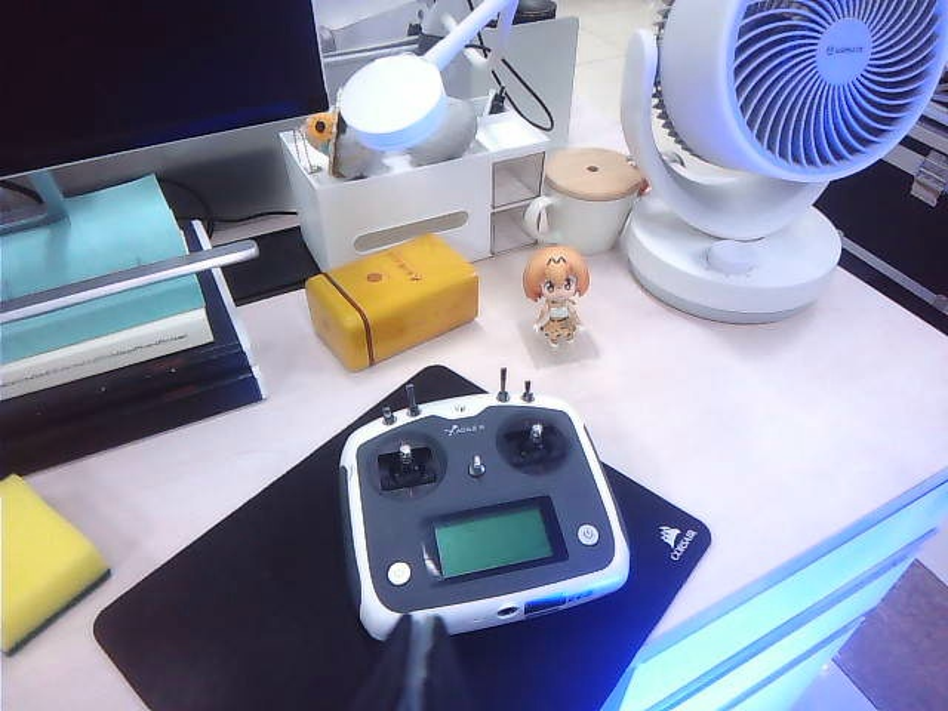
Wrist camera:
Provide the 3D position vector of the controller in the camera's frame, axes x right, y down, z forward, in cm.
(-0.3, 10.3, 42.0)

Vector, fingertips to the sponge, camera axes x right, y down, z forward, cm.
(-26.1, 8.9, 32.4)

